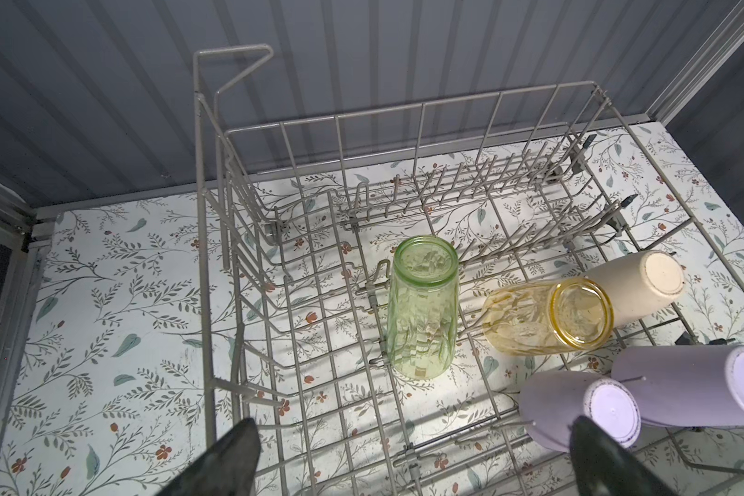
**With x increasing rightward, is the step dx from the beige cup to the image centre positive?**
No.

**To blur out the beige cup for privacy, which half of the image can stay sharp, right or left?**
Left.

